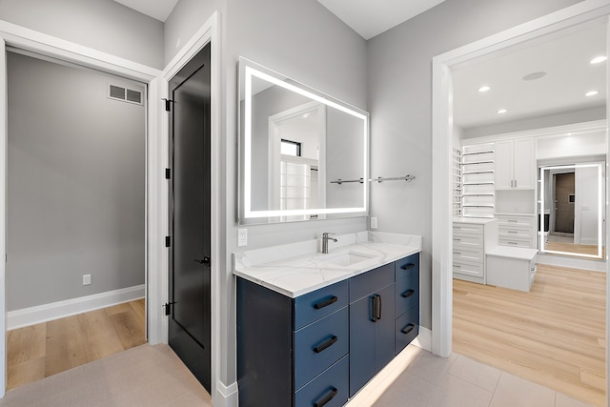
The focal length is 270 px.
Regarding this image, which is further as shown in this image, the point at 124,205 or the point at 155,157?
the point at 124,205

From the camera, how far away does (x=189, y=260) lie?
6.78ft

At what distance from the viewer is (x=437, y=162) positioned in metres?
2.20

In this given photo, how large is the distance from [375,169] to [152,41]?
2.26m

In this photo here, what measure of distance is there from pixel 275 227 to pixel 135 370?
4.96 ft

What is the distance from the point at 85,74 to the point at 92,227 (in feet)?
5.52

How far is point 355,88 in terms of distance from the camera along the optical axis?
2.61m

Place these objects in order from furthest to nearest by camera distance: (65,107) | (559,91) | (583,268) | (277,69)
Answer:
(583,268), (559,91), (65,107), (277,69)

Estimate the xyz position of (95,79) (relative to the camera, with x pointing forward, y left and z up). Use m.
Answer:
(3.03, 2.34, 1.38)

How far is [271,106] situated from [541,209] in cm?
581

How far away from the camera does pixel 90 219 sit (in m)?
3.08

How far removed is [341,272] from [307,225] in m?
0.63

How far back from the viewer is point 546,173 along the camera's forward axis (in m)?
5.20

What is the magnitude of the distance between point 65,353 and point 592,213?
775 centimetres

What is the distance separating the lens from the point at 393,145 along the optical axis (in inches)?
99.3

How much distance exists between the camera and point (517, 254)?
3.91 metres

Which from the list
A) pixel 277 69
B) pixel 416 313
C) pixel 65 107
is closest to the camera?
pixel 277 69

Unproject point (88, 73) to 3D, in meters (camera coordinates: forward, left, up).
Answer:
(2.98, 2.38, 1.42)

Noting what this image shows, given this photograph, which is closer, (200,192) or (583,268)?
(200,192)

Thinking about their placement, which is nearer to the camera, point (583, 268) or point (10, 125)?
point (10, 125)

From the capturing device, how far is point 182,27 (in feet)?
6.82

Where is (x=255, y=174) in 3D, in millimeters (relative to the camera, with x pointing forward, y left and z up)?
(1753, 317, 185)

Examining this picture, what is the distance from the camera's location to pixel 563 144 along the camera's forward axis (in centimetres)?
497
